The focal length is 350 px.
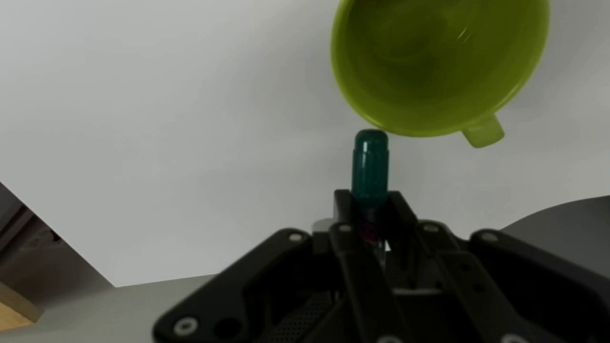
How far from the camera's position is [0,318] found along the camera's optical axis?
0.78 meters

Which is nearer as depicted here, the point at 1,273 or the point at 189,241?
the point at 189,241

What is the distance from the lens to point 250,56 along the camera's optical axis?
0.866ft

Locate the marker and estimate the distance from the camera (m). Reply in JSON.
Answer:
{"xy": [370, 166], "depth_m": 0.156}

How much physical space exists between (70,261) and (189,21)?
108.8 cm

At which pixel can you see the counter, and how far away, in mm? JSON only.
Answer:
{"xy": [190, 143], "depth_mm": 324}

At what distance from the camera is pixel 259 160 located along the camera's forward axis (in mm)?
324

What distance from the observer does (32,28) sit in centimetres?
27.5

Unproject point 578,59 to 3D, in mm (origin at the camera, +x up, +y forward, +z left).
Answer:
(76, 233, -180)

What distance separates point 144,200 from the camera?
38.3 centimetres

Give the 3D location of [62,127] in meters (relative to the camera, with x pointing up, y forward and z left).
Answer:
(0.043, 0.335, 0.234)

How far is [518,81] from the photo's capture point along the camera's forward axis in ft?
0.49

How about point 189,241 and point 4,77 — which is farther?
point 189,241

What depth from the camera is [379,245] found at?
0.515 ft

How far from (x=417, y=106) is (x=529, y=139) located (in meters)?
0.13

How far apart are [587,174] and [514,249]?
235 mm

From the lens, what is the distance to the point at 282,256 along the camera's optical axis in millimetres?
110

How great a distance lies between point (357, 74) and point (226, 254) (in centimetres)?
30.1

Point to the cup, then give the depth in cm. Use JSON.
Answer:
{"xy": [438, 62], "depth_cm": 22.4}

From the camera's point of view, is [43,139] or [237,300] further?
[43,139]
